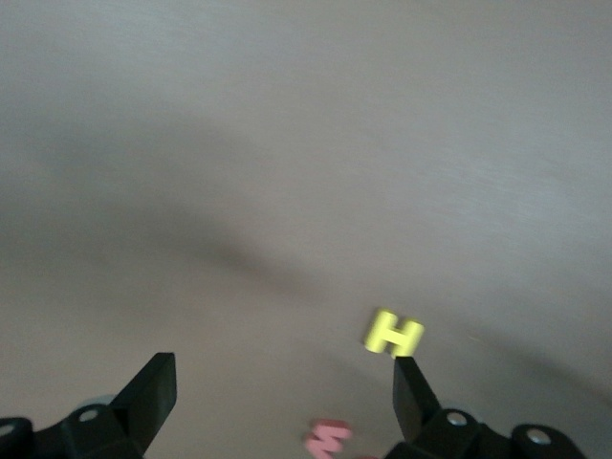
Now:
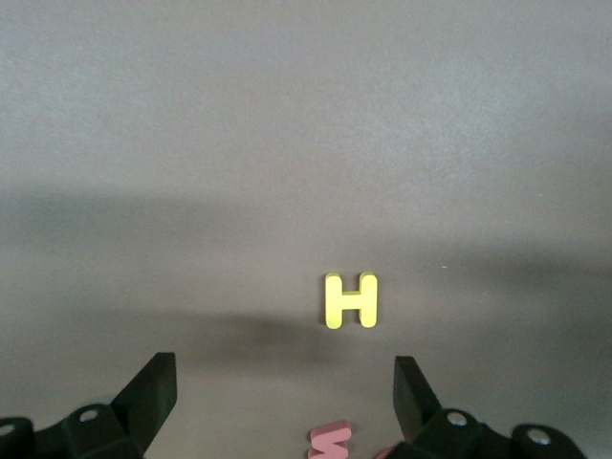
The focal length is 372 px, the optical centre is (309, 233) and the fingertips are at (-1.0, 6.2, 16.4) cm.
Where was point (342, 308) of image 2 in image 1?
[385, 339]
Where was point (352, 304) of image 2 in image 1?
[395, 339]
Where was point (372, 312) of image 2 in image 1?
[407, 351]
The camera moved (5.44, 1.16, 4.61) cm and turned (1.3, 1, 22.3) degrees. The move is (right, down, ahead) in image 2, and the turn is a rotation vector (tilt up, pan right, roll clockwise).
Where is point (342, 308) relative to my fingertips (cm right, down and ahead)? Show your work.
Same point in image 1: (385, 339)
Lens distortion: small
Corrected for the turn = (385, 339) rotated by (-1.3, -1, -22.3) degrees = (415, 312)
Parallax in x = 415 - 342 = 73 px
Pixels from centre = 415 - 309 = 106 px
Depth = (focal length * move right - pixels from centre * move ahead) / parallax = (372 * 5.44 - 106 * 4.61) / 73 = (2023.68 - 488.66) / 73 = 1535.02 / 73 = 21.0 cm
Right of the camera = (x - centre x) * depth / focal length = (342 - 309) * 21.0 / 372 = 1.9 cm
Down from the camera = (y - centre y) * depth / focal length = (308 - 233) * 21.0 / 372 = 4.2 cm
Offset = (right, down, depth) - fingertips = (1.9, 4.2, 21.0) - (-1.0, 6.2, 16.4) = (2.9, -2.0, 4.6) cm
Is that point where the fingertips would close? no
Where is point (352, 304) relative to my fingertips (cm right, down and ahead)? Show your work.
Same point in image 1: (395, 339)
Lens distortion: small
Corrected for the turn = (395, 339) rotated by (-1.3, -1, -22.3) degrees = (424, 308)
Parallax in x = 424 - 352 = 72 px
Pixels from centre = 424 - 309 = 115 px
Depth = (focal length * move right - pixels from centre * move ahead) / parallax = (372 * 5.44 - 115 * 4.61) / 72 = (2023.68 - 530.15) / 72 = 1493.53 / 72 = 20.7 cm
Right of the camera = (x - centre x) * depth / focal length = (352 - 309) * 20.7 / 372 = 2.4 cm
Down from the camera = (y - centre y) * depth / focal length = (304 - 233) * 20.7 / 372 = 4.0 cm
Offset = (right, down, depth) - fingertips = (2.4, 4.0, 20.7) - (-1.0, 6.2, 16.4) = (3.4, -2.2, 4.3) cm
Is that point where the fingertips would close? no
